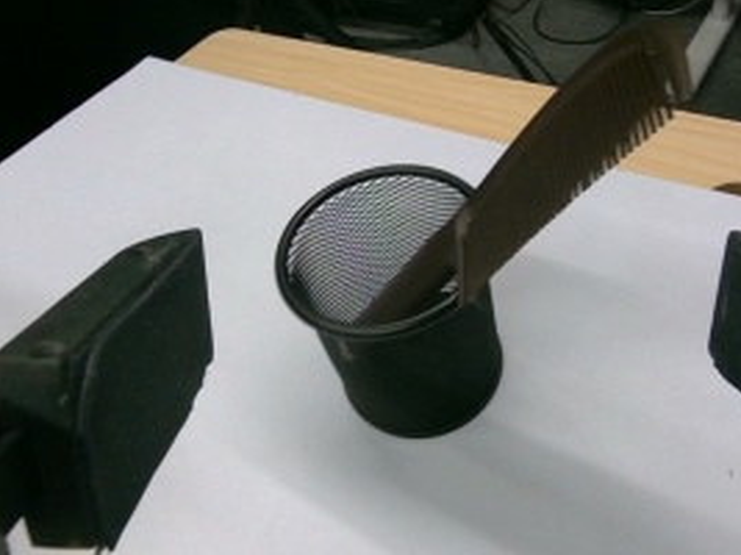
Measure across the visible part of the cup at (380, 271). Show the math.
Real size ≈ 12.6 cm
Edge pixels: (362, 173), (413, 438)
Size in the image = √((413 - 362)² + (438 - 173)²) = 270 px
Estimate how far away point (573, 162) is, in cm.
17.4
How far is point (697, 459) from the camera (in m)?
0.26
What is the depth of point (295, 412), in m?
0.31
